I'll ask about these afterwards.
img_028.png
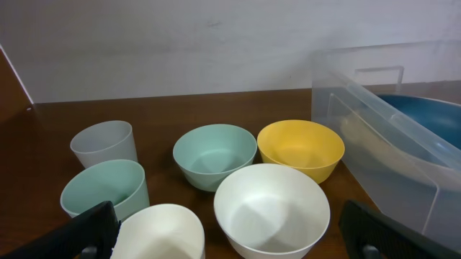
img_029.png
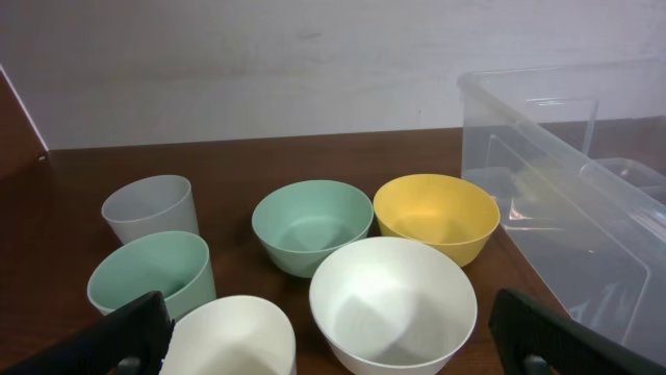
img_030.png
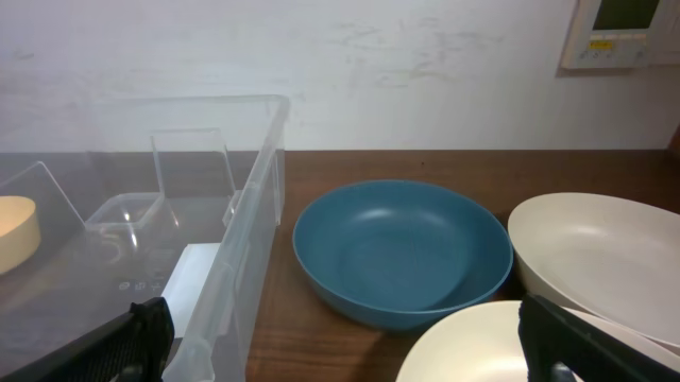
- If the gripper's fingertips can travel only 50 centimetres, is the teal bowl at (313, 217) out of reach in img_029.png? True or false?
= false
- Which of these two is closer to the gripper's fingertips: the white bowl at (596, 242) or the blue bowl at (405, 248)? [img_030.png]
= blue bowl
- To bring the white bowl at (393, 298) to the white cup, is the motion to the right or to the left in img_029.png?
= left
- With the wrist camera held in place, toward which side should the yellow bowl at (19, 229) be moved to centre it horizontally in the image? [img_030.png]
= right
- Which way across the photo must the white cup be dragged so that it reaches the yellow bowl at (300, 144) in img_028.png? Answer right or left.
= right
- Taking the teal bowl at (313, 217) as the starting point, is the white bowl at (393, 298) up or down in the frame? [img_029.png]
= down
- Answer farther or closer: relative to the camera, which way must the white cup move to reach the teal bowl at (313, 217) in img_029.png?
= farther
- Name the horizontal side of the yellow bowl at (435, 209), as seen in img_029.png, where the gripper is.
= left
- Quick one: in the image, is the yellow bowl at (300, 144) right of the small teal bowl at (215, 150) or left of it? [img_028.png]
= right
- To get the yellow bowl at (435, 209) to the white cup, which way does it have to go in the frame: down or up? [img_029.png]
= down
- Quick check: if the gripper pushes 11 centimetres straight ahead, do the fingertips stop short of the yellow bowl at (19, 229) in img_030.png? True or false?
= true
